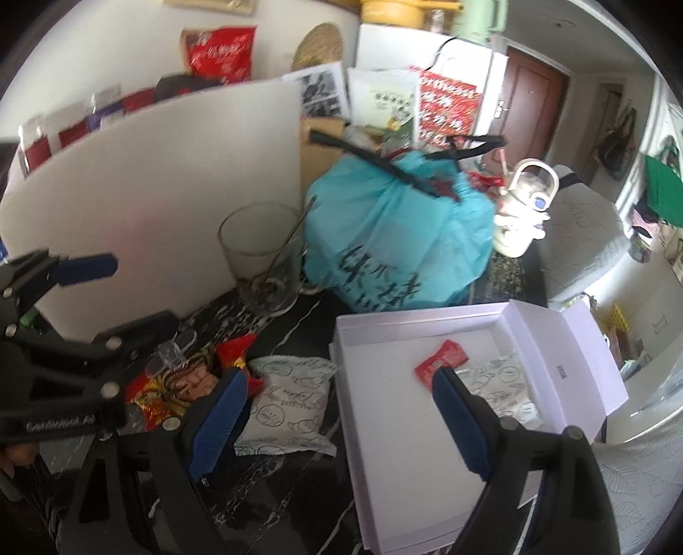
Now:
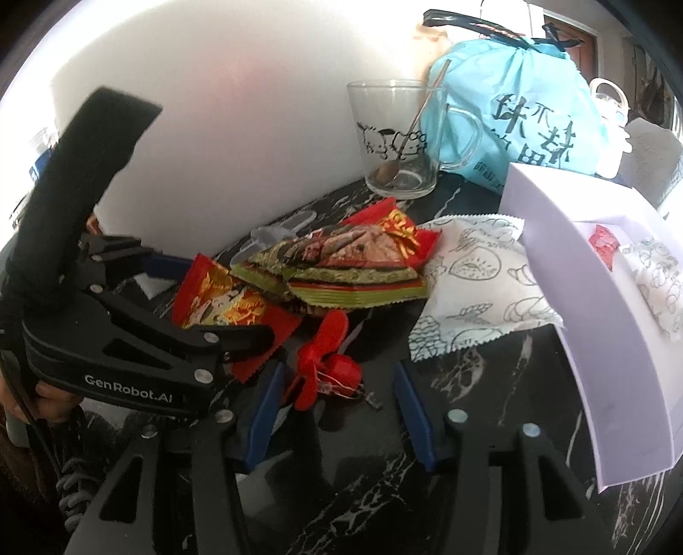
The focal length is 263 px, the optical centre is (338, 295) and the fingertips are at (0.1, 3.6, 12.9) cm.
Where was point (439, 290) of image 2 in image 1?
[249, 424]
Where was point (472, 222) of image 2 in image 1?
[286, 372]
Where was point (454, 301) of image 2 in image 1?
[255, 433]
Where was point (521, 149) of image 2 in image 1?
[358, 296]
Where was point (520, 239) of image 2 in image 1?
[331, 379]
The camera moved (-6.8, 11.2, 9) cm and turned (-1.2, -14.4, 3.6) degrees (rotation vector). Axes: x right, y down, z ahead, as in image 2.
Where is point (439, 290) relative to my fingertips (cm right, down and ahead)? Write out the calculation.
Match in image 1: (249, 424)
Lens distortion: too large to triangulate
Depth ≈ 12.2 cm
Right of the camera ≈ 5.0 cm
Down from the camera ≈ -0.3 cm
Offset = (right, down, depth) − fingertips = (5.0, -0.3, 12.2) − (0.1, 3.6, 12.9) = (4.9, -3.9, -0.7) cm
Between the fingers? no
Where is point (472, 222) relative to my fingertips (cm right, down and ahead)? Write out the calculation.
Match in image 1: (286, 372)
Lens distortion: too large to triangulate
Depth ≈ 14.7 cm
Right of the camera ≈ 8.5 cm
Down from the camera ≈ -4.7 cm
Offset = (right, down, depth) − fingertips = (8.5, -4.7, 14.7) − (0.1, 3.6, 12.9) = (8.4, -8.3, 1.8) cm
Between the fingers? no
